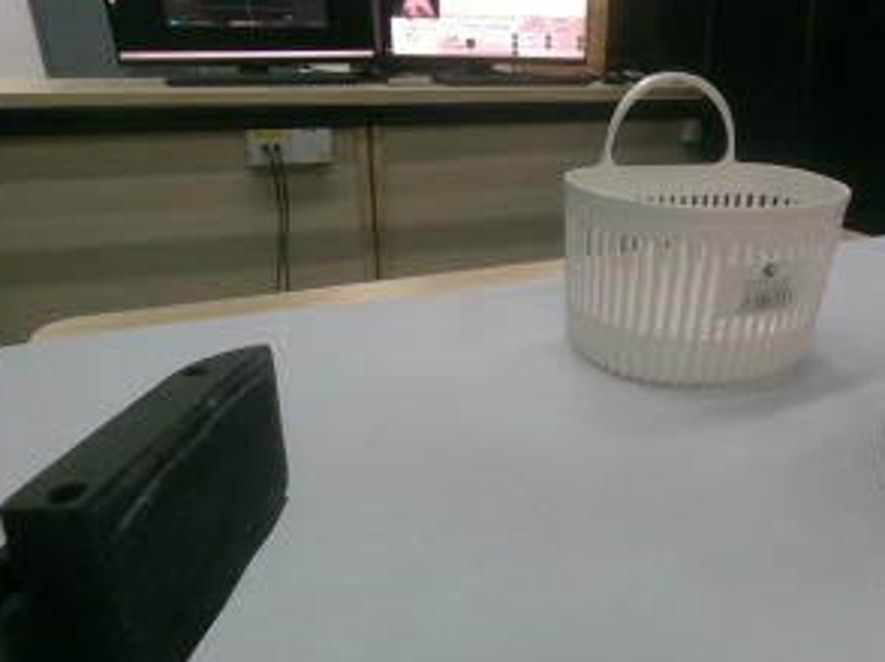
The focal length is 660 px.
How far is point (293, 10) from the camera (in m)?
1.608
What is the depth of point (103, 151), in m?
1.253
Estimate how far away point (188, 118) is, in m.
1.272
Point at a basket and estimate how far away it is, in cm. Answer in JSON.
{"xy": [699, 242], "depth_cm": 31.3}
